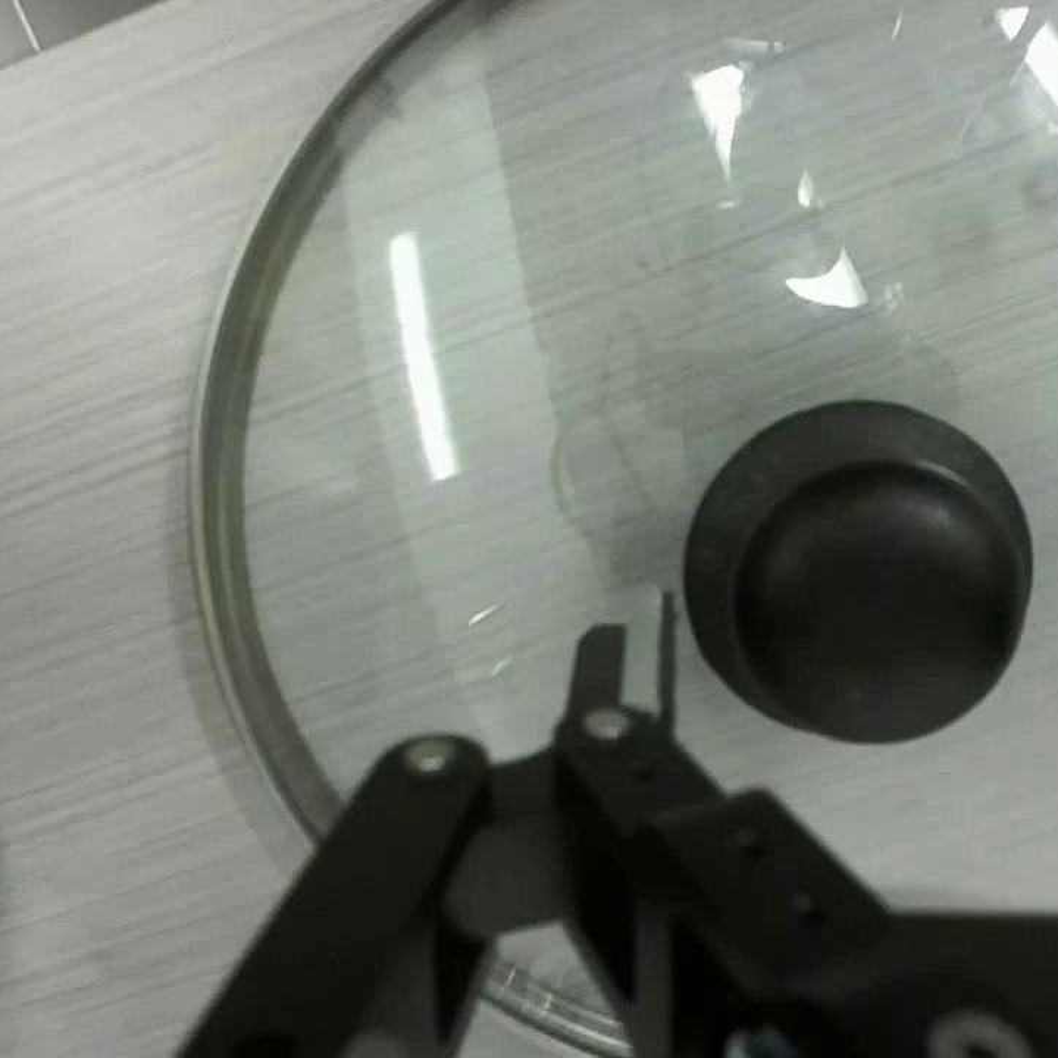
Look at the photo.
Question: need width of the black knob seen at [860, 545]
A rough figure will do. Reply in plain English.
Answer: I'd say 0.06 meters.

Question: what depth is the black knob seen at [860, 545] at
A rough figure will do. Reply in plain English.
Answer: About 0.17 meters from the camera.

